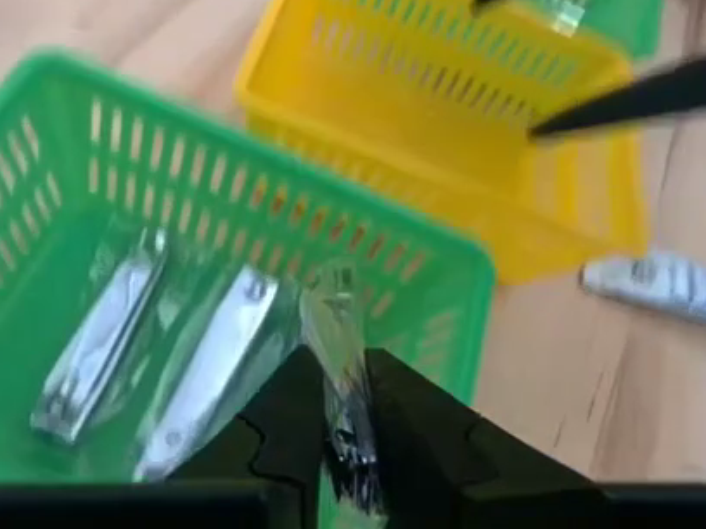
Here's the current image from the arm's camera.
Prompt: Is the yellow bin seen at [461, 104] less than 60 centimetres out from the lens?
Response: Yes

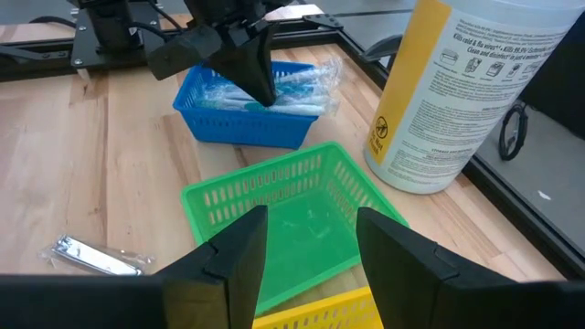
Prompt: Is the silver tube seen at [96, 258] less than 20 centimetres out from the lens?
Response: No

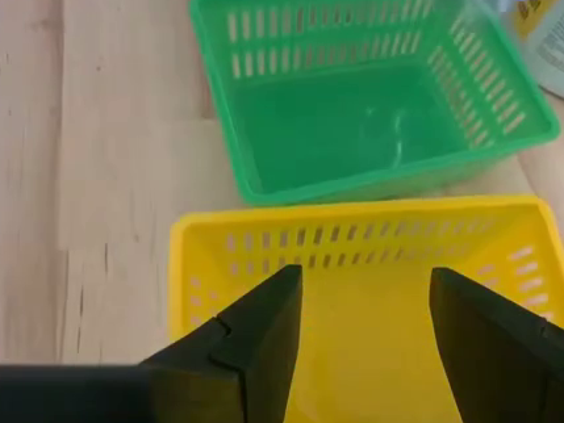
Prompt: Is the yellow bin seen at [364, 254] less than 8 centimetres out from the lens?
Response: No

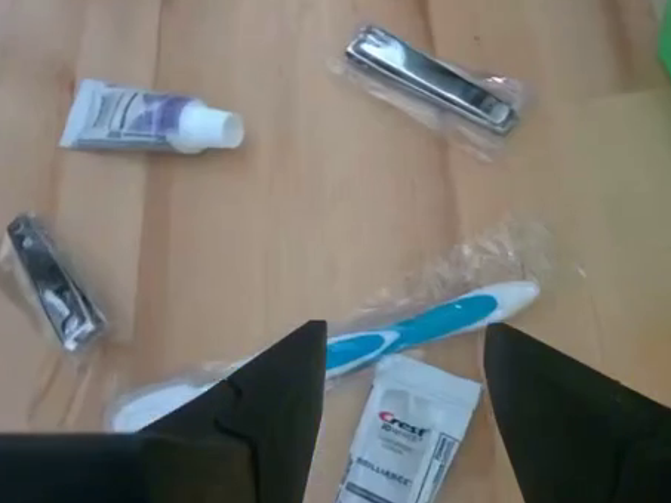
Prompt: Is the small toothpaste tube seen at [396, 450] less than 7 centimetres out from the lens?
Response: No

